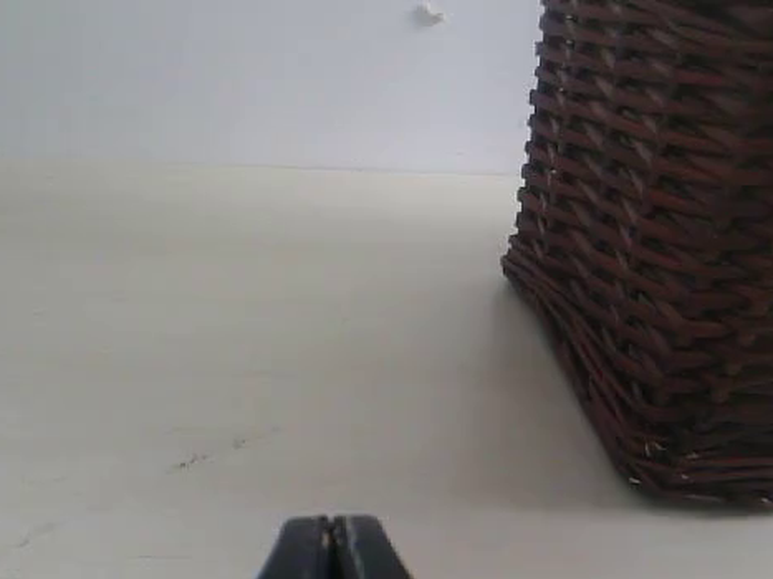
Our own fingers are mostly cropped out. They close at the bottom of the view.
the wicker depth along approach from the jaw tips	0.243 meters
required lateral move for the wicker	Right
